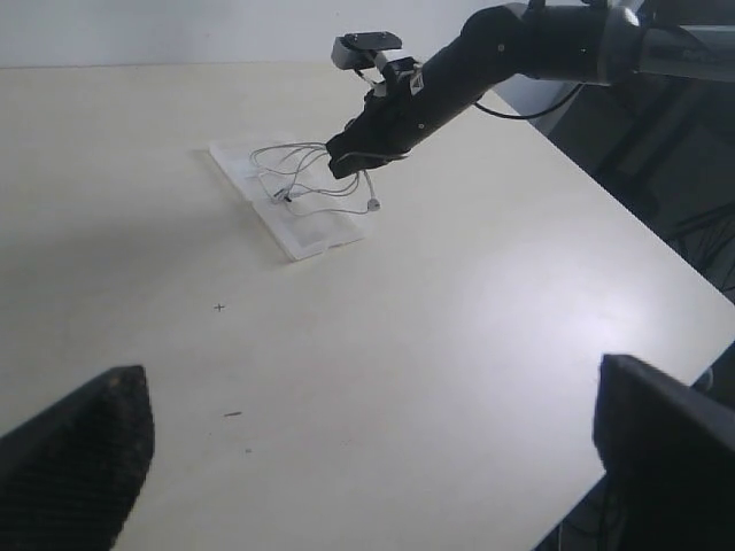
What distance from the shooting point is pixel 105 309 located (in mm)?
476

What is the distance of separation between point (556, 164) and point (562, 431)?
0.523 m

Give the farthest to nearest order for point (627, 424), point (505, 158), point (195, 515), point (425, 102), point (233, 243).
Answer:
point (505, 158) > point (233, 243) > point (425, 102) > point (195, 515) > point (627, 424)

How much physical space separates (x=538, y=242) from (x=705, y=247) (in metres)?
1.677

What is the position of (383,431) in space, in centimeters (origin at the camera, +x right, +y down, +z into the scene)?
(1.5, 15.7, 49.1)

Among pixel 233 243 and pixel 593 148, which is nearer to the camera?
pixel 233 243

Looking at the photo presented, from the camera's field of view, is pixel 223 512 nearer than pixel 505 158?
Yes

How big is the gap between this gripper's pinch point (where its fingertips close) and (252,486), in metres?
0.345

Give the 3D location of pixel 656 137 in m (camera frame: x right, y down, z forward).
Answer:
(1.182, -0.459, 2.321)

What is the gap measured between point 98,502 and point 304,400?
15.56 inches

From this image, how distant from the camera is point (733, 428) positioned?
8.7cm

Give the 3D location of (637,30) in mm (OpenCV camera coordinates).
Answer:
(192, -155, 402)

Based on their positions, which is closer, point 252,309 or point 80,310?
point 80,310

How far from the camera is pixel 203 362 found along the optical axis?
0.475 metres

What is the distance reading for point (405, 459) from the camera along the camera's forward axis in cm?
48.0

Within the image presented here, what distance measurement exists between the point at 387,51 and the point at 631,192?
2208 millimetres

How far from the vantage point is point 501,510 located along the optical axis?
0.481 meters

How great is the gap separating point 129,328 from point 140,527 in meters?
0.158

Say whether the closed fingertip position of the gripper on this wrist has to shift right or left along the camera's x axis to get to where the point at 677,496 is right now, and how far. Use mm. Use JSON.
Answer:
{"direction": "right", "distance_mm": 49}

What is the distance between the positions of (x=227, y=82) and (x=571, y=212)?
0.535m

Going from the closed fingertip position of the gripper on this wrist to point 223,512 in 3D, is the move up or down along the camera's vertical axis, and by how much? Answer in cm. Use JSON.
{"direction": "down", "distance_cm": 15.3}

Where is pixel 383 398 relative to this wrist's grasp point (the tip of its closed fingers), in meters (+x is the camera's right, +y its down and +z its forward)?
(0.014, 0.103, 0.393)

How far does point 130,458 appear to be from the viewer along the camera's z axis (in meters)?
0.110

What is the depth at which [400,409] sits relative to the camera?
51.2 cm

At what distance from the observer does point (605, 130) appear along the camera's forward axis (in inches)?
102.87

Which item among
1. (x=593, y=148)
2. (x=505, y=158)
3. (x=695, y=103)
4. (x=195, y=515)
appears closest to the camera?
(x=195, y=515)

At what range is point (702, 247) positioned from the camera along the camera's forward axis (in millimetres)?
2124
